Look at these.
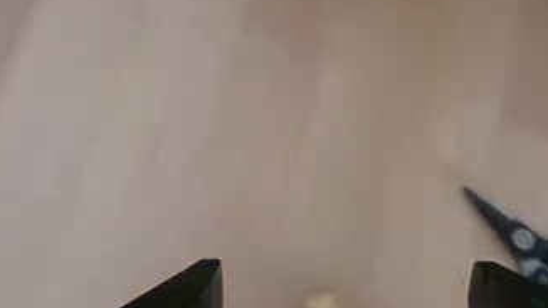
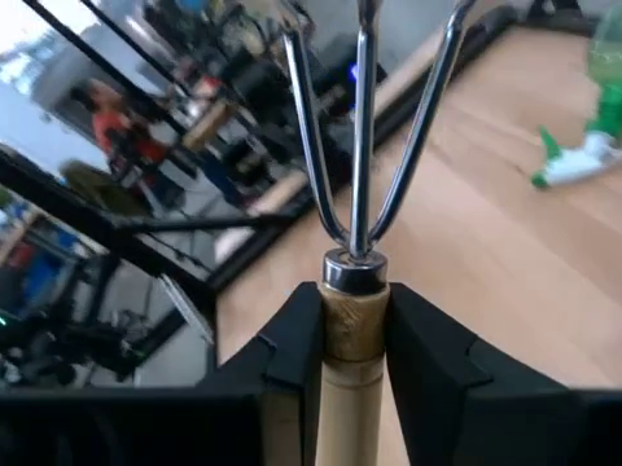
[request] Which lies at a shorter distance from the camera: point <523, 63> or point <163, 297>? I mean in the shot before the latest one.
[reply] Point <163, 297>.
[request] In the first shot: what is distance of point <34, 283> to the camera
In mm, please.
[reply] About 248 mm.
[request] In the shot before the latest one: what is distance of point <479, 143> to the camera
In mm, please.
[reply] About 291 mm.
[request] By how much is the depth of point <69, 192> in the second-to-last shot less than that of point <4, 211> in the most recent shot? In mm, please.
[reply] 3869 mm.
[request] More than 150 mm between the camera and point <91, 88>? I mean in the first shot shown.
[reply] Yes.
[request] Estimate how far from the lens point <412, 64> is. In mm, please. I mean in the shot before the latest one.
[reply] About 297 mm.
